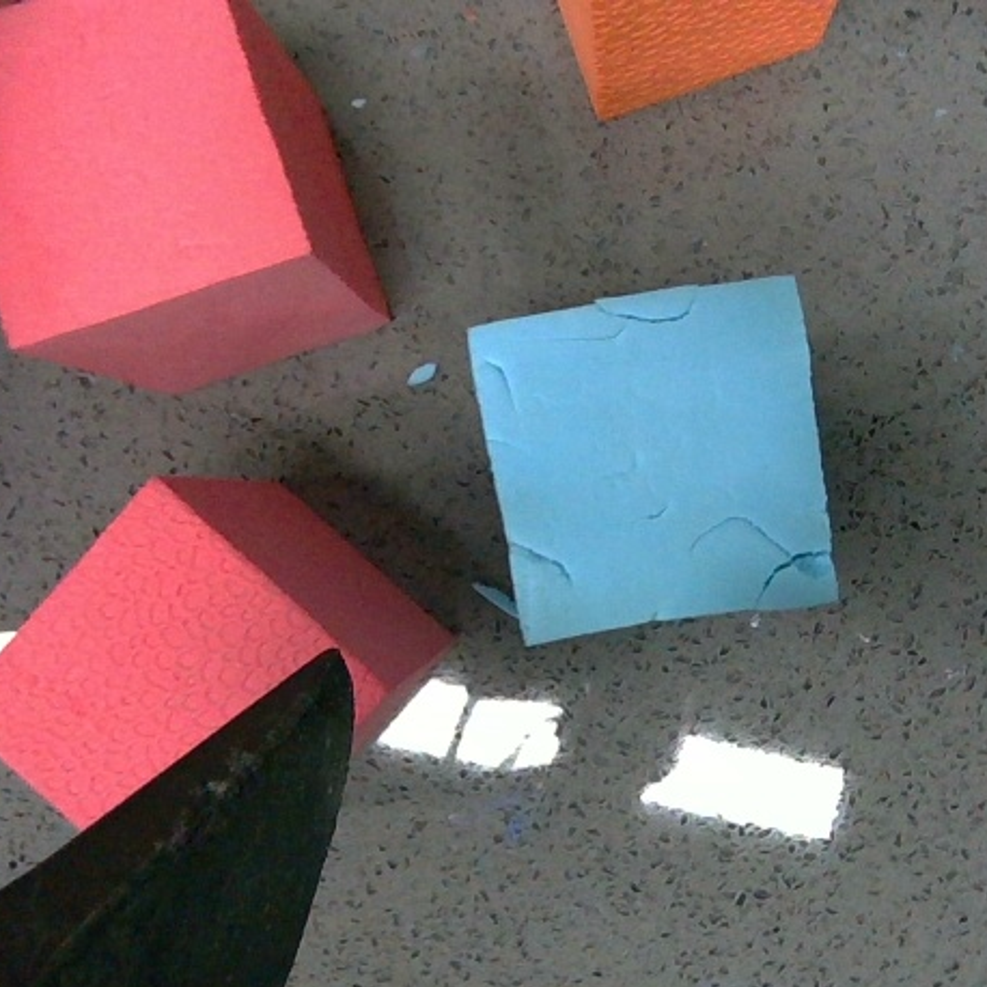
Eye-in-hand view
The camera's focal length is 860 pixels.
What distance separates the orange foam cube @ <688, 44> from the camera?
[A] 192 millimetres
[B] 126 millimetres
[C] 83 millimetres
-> [A]
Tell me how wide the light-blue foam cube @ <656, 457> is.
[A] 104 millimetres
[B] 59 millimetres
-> [B]
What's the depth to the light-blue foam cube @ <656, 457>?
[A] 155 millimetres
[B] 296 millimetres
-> [A]
